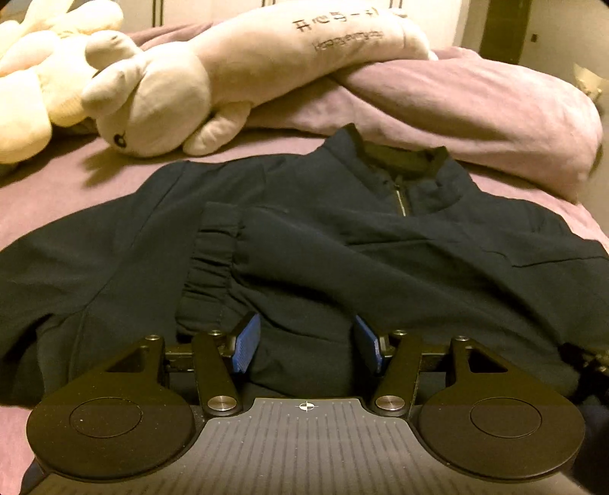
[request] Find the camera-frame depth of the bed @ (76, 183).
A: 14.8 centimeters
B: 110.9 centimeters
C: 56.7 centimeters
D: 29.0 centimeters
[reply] D
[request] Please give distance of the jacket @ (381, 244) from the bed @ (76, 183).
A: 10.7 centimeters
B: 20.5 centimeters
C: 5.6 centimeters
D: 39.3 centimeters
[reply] D
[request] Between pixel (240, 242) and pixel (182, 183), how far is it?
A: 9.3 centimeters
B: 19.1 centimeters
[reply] A
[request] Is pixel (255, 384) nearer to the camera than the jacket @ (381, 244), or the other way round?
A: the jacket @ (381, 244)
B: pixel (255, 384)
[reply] B
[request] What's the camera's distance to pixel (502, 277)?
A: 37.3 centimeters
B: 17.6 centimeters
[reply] B
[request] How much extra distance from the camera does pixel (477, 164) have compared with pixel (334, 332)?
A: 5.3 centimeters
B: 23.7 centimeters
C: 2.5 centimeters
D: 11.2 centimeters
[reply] B
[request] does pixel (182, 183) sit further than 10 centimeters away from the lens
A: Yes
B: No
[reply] A
